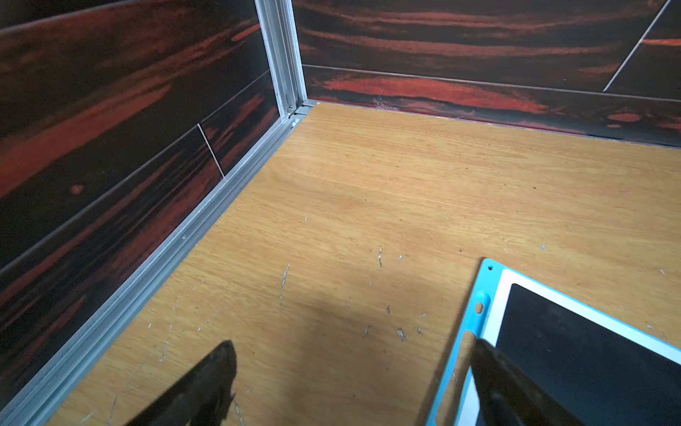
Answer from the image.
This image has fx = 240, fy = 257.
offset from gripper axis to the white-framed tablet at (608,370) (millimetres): right by 167 and down by 64
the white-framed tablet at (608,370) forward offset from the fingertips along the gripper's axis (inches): 1.2
